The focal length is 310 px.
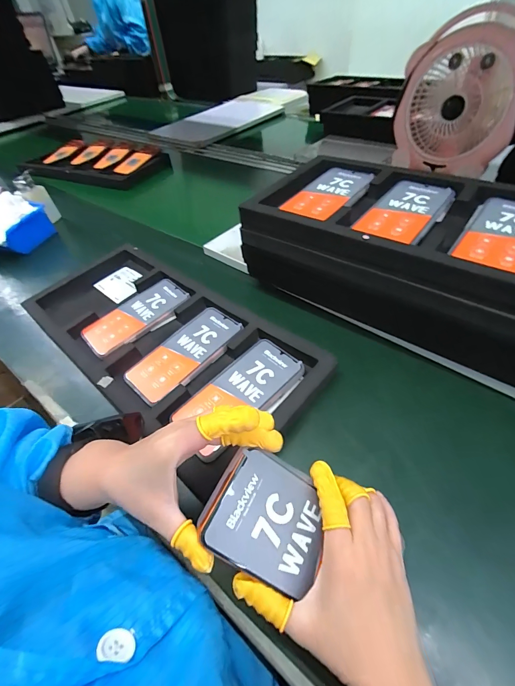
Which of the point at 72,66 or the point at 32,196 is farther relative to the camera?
the point at 72,66

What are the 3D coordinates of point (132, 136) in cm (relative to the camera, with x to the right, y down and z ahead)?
(-49.3, -81.7, 124.1)

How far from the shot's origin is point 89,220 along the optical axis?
778 mm

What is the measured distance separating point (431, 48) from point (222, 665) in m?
0.947

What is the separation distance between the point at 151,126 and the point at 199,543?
147.8 centimetres

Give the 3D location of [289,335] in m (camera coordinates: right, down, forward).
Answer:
(0.043, -0.010, 0.424)

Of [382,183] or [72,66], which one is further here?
[72,66]

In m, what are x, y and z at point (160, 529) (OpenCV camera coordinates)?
(-0.068, 0.131, 0.222)

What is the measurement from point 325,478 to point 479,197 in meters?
0.409

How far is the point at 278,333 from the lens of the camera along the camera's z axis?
0.429m

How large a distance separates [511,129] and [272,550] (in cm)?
81.4

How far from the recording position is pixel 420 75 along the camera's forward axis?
654 millimetres

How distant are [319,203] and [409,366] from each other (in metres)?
0.254

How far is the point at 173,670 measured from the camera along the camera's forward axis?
7.01 inches

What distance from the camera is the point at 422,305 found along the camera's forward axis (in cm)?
35.6

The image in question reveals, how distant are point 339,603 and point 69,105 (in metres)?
2.275

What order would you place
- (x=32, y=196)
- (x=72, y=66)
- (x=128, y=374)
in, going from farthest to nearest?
1. (x=72, y=66)
2. (x=32, y=196)
3. (x=128, y=374)

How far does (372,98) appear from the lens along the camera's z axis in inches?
40.05

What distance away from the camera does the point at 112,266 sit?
0.598 m

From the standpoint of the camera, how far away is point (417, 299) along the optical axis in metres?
0.353

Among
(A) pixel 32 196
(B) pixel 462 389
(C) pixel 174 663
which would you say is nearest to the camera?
(C) pixel 174 663

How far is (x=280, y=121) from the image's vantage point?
4.166ft

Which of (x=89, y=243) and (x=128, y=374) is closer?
(x=128, y=374)
